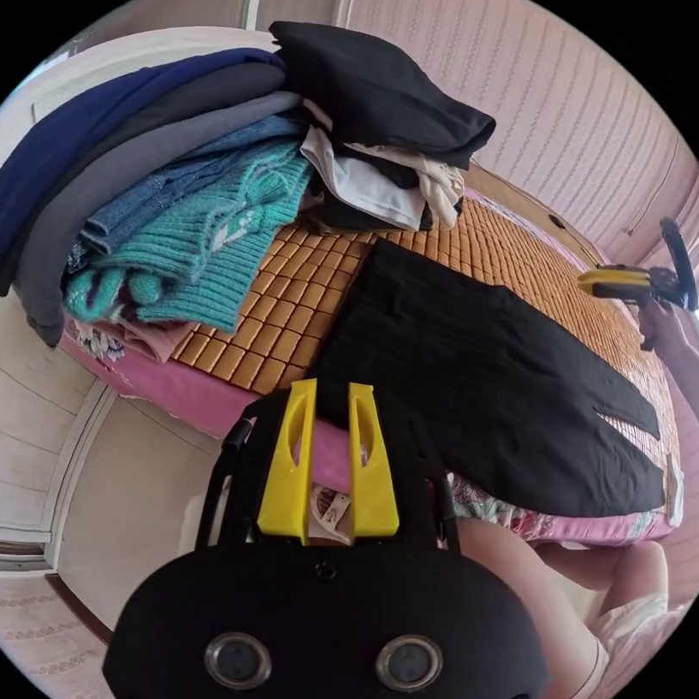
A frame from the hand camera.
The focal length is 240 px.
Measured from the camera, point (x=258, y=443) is 7.8 cm away.
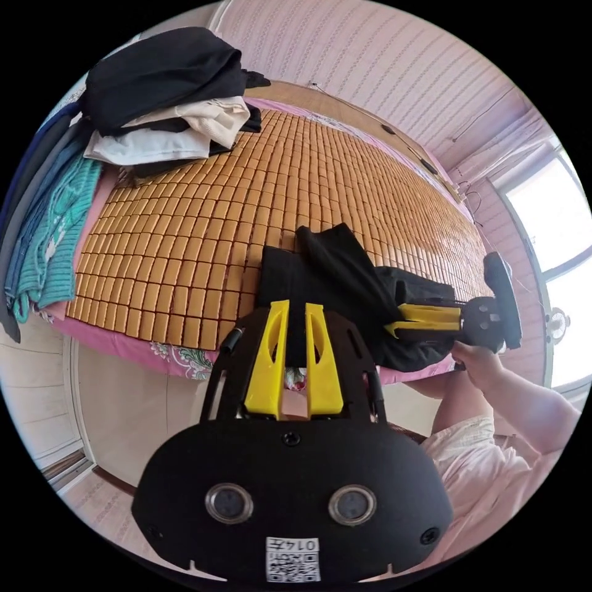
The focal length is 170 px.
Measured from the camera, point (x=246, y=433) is 4.7 cm away.
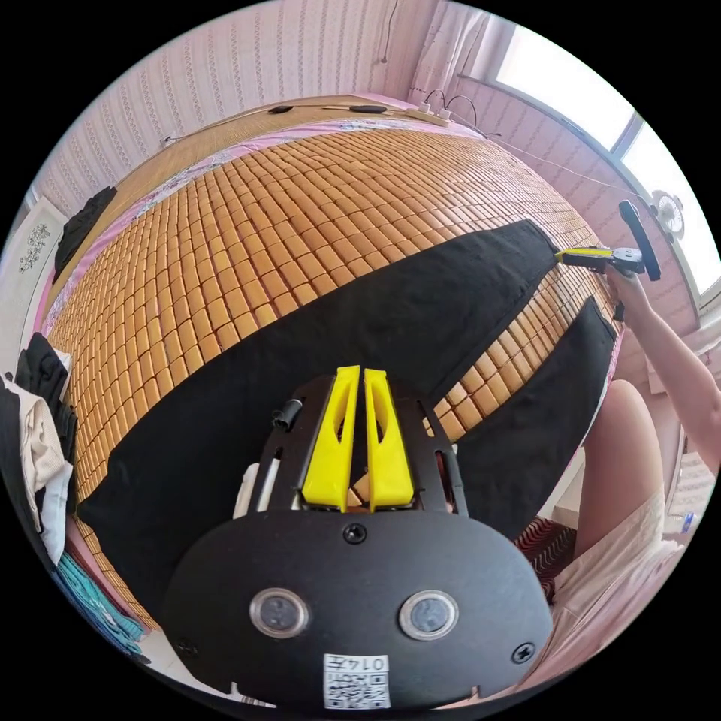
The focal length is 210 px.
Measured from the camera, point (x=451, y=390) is 17.4 cm away.
